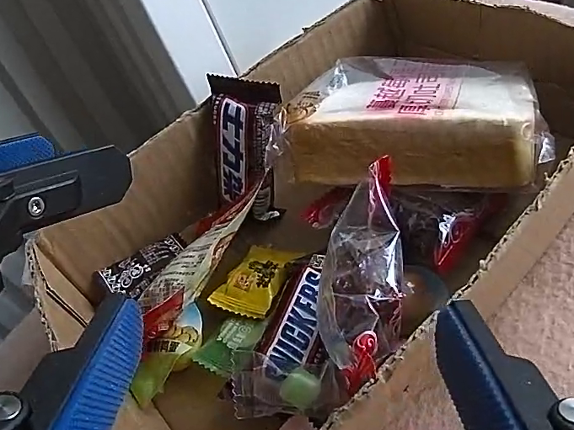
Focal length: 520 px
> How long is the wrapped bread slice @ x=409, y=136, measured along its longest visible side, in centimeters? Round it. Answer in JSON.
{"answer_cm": 11}
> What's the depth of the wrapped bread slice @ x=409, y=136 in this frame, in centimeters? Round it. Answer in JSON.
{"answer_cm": 21}
